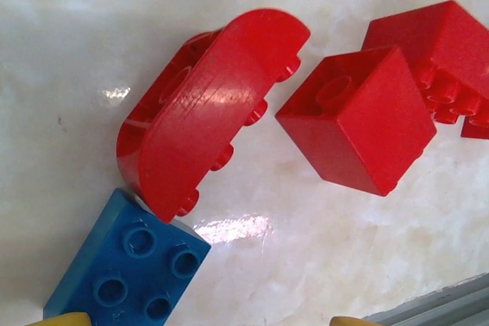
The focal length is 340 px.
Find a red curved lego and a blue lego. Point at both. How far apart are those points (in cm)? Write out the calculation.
Red curved lego: pixel (210, 90), depth ≈ 8.2 cm
Blue lego: pixel (135, 265), depth ≈ 10.0 cm
Difference across the image ≈ 5.0 cm
Depth difference = 10.0 - 8.2 = 1.8 cm
Total distance = √(difference across the image² + depth difference²) = √(5.0² + 1.8²) = 5.3 cm
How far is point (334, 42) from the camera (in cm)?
12.9
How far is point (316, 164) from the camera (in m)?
0.14
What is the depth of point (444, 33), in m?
0.11
